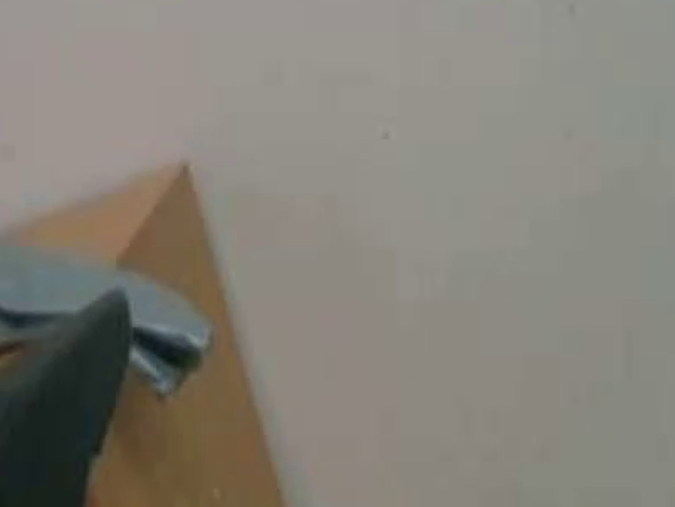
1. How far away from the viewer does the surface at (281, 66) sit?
28.4 in
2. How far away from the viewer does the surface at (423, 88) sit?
28.6 in
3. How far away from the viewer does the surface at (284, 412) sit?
31.8 in
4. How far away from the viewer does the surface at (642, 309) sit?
30.7 in
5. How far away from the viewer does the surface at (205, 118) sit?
28.9 in
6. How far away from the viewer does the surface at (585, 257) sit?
30.1 in
